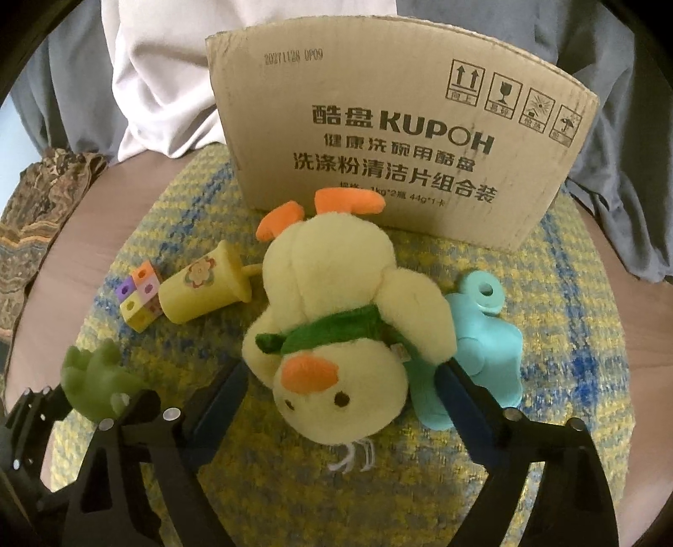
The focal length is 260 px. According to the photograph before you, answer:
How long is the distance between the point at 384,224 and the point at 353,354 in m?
0.123

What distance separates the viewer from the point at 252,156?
0.155 meters

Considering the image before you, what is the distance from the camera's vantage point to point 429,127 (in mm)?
114

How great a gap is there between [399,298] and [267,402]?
9.0cm

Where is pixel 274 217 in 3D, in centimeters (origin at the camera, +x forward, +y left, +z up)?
(14.0, 3.7, 4.0)

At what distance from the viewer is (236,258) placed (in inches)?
5.81

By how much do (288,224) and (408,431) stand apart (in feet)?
0.420

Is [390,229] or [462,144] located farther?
[390,229]

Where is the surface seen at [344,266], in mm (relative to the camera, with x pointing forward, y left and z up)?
(106, -2, 10)

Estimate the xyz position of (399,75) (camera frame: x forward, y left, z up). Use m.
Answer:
(0.092, -0.029, 0.104)

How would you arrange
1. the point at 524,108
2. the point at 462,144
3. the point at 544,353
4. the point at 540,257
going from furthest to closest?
the point at 540,257
the point at 544,353
the point at 462,144
the point at 524,108

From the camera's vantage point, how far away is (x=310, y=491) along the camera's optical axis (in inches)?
4.07

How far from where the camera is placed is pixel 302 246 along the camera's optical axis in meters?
0.108

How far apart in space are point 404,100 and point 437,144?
31 mm

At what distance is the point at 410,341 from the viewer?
10.2 centimetres

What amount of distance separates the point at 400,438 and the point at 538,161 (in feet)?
0.574

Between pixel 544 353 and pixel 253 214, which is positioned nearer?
pixel 544 353

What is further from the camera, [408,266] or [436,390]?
[408,266]

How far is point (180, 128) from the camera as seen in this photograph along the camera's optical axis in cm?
25.4

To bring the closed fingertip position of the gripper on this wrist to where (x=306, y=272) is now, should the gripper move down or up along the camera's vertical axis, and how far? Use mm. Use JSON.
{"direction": "up", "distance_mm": 43}

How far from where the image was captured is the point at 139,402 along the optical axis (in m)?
0.090

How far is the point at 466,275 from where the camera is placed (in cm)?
15.8

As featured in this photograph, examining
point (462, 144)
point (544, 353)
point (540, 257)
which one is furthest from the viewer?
point (540, 257)

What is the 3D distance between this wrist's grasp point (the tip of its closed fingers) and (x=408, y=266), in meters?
0.083

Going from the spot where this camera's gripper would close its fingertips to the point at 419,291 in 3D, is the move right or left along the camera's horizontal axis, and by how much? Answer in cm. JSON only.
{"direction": "right", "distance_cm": 3.1}

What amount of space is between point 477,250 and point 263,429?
0.193 metres

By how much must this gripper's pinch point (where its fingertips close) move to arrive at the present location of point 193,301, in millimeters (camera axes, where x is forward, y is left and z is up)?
(6, 87, 30)
